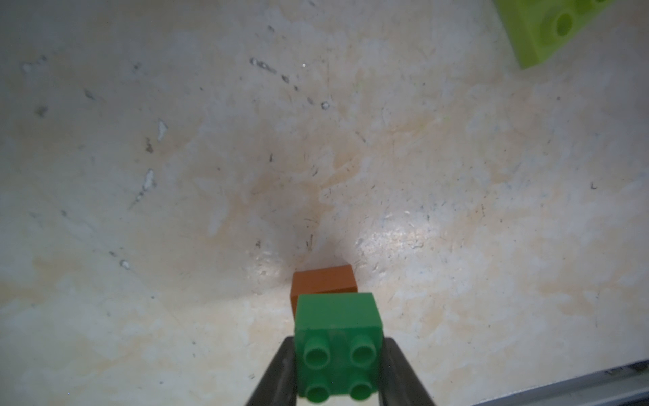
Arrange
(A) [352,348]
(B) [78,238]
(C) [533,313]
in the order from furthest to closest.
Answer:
(C) [533,313] > (B) [78,238] > (A) [352,348]

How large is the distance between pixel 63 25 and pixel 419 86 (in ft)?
0.430

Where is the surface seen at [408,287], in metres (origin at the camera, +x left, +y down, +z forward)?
(-0.042, 0.037, 0.125)

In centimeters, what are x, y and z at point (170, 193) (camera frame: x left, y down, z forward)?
(7.1, -0.9, 9.9)

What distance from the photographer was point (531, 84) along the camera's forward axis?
99mm

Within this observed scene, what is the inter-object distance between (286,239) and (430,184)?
0.073 m

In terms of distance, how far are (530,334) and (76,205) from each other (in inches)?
9.93

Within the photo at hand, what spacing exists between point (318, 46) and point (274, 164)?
4.7 centimetres

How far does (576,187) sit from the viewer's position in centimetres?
11.6

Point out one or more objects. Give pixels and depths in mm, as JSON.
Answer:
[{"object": "brown-orange brick", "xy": [323, 283], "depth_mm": 107}, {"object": "dark green brick", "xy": [337, 337], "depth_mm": 79}]

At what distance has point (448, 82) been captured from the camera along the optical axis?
9.5 cm

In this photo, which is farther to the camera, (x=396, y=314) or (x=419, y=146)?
(x=396, y=314)

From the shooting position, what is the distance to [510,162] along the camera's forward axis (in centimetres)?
10.9

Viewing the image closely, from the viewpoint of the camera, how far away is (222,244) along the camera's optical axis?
0.108m

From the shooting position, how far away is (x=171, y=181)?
0.098 metres

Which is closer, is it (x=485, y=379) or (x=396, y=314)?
(x=396, y=314)

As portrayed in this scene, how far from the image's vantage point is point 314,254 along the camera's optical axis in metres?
0.114

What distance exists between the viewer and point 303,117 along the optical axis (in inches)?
3.74
